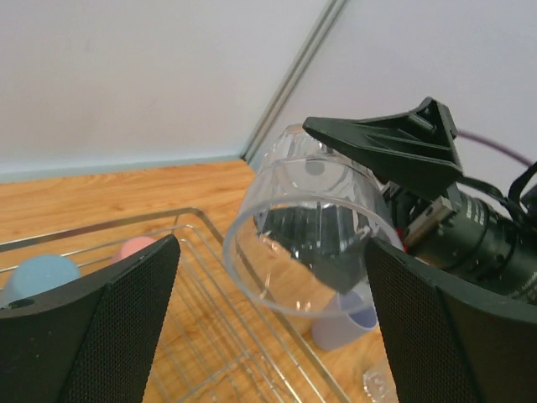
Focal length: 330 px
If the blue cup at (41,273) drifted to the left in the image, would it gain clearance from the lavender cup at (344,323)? Yes.
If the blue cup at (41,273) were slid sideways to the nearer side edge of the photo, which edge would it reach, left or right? Left.
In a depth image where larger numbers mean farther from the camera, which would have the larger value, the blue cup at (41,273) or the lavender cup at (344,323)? The lavender cup.
